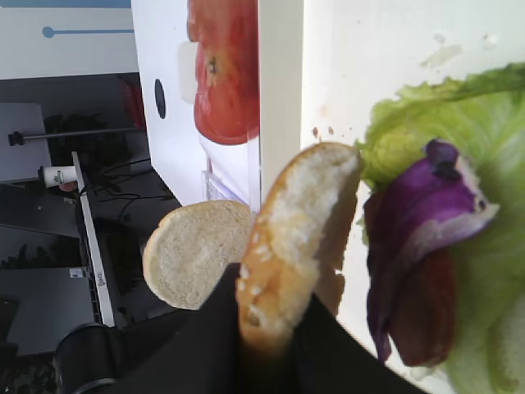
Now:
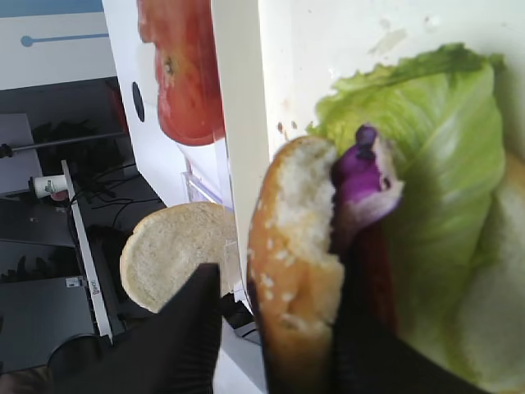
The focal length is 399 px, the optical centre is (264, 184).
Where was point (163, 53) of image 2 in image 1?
[209, 53]
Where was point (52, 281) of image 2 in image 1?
[55, 271]
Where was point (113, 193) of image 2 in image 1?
[118, 187]
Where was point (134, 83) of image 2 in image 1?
[157, 80]
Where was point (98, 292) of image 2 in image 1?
[103, 284]
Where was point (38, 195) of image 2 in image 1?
[46, 185]
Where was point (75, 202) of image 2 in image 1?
[85, 193]
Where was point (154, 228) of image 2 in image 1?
[180, 223]
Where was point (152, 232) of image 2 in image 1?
[178, 227]
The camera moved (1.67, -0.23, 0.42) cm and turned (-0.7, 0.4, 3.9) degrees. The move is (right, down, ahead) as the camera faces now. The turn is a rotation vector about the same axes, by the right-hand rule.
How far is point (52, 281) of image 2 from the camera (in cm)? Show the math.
In image 1: (55, 271)
Lens distortion: small
Corrected for the turn = (55, 271) rotated by (0.7, -0.4, -3.9) degrees = (58, 280)
Disparity in x = 58 - 52 = 6 px, too small to triangulate
Depth by eye: about 111.2 cm
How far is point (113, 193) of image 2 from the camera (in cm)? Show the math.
In image 1: (118, 187)
Lens distortion: small
Corrected for the turn = (118, 187) rotated by (0.7, -0.4, -3.9) degrees = (115, 192)
Disparity in x = 115 - 113 = 2 px, too small to triangulate
Depth by eye: about 272.9 cm
